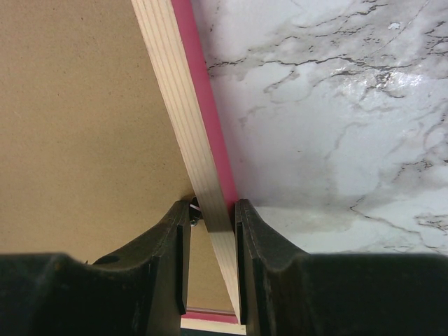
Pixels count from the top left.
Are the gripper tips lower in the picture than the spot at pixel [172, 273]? No.
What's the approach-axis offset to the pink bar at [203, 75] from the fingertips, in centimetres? The pink bar at [203, 75] is 2.5 cm ahead.
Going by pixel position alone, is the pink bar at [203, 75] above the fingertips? Yes.
